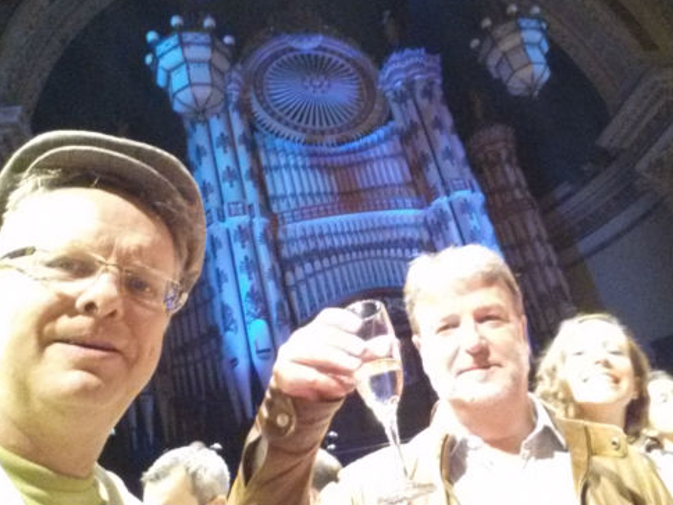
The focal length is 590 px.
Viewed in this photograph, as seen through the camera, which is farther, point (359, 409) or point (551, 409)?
point (359, 409)

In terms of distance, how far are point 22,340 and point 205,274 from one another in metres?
8.15

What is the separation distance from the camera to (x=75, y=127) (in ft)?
30.0

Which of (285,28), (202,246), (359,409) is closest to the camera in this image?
(202,246)

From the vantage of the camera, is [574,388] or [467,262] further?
[574,388]

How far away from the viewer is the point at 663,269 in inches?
352

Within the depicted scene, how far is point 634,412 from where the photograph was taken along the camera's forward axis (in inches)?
88.8

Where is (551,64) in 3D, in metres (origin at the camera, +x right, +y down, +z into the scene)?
(3.79, -3.31, 10.23)

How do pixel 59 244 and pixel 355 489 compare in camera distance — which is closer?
pixel 59 244

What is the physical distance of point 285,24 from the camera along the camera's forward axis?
10461 mm

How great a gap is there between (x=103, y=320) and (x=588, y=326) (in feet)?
5.84

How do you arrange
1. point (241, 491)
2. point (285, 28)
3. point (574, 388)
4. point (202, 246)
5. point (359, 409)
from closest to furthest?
point (241, 491) → point (202, 246) → point (574, 388) → point (359, 409) → point (285, 28)

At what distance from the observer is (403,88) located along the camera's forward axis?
416 inches

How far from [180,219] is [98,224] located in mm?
210

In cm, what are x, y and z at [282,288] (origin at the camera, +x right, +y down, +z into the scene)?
(-78, 53, 870)

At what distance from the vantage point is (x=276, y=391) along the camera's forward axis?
3.34ft

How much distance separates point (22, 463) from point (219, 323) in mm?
7510

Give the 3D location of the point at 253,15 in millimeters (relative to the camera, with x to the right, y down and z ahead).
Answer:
(-1521, -4369, 10993)

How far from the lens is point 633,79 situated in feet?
26.0

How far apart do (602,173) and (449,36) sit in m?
4.03

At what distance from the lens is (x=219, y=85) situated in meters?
6.70

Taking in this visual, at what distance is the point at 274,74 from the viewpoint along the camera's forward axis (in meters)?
10.4

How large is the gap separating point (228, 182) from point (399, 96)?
365 cm
